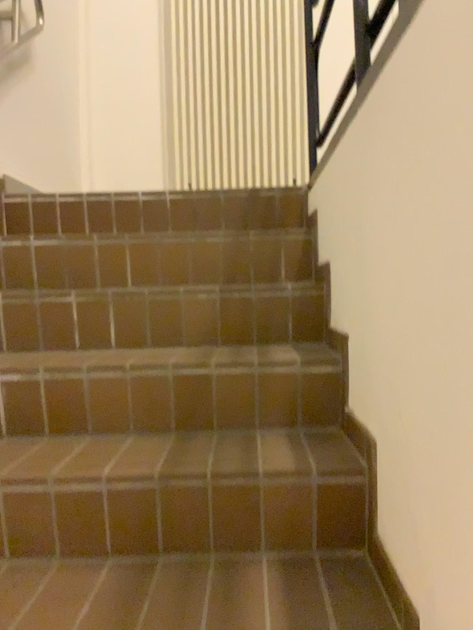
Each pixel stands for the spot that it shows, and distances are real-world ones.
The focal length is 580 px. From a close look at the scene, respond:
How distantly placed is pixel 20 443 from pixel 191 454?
1.49 feet

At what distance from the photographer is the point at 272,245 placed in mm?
2001

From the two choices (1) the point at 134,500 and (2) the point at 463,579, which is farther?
(1) the point at 134,500

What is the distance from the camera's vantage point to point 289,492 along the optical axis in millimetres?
1166

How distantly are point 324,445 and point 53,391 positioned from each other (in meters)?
0.67

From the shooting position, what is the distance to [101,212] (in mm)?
2302

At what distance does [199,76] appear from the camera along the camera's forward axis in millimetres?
3322

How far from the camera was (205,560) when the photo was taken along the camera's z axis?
1167mm

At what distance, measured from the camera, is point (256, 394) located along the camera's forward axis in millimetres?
1438

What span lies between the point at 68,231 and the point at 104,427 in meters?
1.03

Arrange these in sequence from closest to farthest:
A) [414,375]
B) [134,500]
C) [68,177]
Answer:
[414,375]
[134,500]
[68,177]

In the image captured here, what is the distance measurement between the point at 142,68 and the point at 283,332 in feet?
7.93

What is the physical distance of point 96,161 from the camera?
3.42 metres

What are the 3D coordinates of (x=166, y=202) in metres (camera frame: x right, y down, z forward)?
(-0.28, -0.45, 2.33)

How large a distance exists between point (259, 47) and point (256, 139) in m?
0.51

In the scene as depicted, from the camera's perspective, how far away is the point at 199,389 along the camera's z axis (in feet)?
4.71

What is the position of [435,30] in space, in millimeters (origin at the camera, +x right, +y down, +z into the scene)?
(250, -357, 728)

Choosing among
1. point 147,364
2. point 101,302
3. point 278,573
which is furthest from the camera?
point 101,302

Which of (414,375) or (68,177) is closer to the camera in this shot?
(414,375)

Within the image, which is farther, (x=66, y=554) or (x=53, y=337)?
(x=53, y=337)

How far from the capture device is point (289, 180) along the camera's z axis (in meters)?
3.32

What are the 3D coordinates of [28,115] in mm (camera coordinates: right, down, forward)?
(-888, -854, 2501)

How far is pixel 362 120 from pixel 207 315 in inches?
31.5
